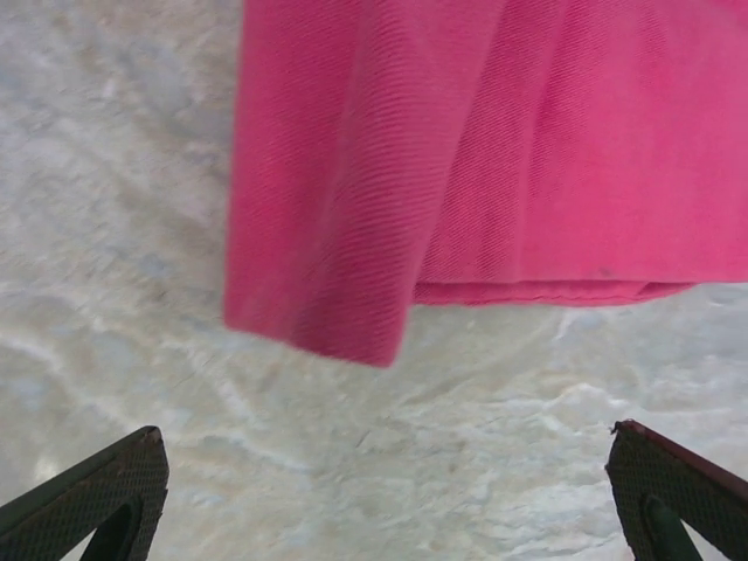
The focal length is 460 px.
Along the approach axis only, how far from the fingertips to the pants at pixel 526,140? 5.7in
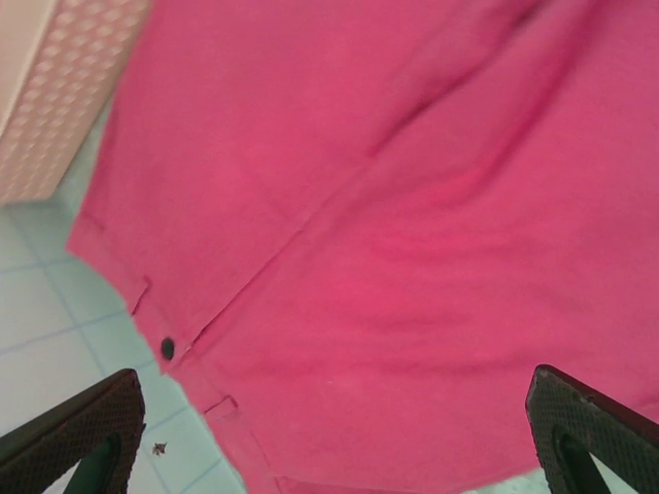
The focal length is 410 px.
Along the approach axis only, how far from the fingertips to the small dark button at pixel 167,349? 9.6in
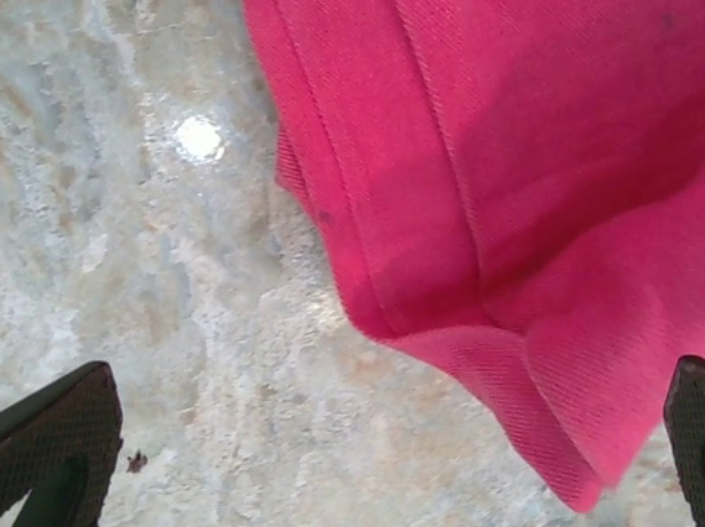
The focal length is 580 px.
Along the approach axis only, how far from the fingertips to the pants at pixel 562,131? 4.7in
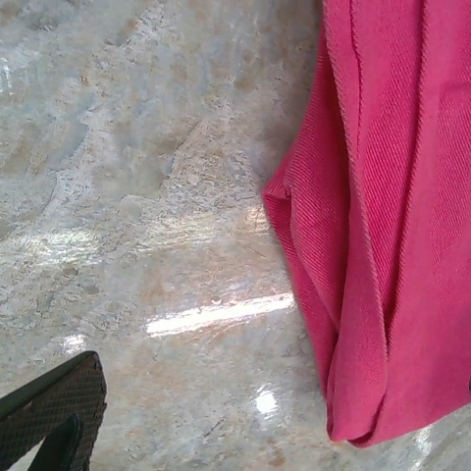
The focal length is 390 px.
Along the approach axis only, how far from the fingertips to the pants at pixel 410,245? 4.1in
